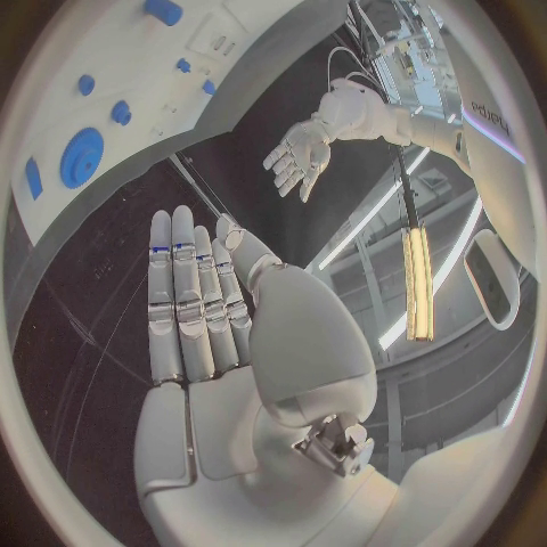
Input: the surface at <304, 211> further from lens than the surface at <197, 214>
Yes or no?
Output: Yes.
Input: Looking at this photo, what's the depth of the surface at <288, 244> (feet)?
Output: 4.5ft.
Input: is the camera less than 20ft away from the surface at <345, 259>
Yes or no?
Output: Yes.
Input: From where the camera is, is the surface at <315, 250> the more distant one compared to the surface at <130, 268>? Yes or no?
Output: Yes.
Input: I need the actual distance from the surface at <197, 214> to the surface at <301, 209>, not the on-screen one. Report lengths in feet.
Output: 2.7ft.
